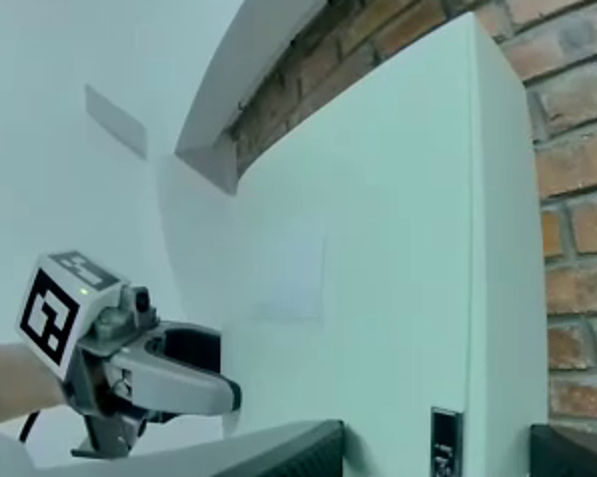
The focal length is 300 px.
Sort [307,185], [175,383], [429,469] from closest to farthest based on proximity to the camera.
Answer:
1. [429,469]
2. [307,185]
3. [175,383]

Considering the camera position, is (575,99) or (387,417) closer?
(387,417)

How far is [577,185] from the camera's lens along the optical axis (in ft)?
0.597

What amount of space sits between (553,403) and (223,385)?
31.1 centimetres

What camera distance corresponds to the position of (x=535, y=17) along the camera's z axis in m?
0.197

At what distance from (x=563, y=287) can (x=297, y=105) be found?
52.4cm

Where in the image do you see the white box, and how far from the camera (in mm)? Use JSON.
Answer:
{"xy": [391, 293], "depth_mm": 89}

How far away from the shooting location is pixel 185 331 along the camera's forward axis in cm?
29.2

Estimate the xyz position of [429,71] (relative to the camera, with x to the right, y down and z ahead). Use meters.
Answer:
(0.041, -0.062, 0.097)

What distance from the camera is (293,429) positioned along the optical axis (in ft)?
0.269

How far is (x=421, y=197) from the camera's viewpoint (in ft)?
0.283

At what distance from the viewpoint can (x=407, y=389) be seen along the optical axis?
7.5 centimetres

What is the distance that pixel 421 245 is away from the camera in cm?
8.2

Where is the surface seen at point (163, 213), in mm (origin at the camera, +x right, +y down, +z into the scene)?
(-325, -61, 779)

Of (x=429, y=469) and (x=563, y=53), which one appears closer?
(x=429, y=469)

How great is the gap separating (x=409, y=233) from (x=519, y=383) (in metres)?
0.056

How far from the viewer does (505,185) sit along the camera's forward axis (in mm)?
77

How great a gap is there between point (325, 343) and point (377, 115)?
87mm
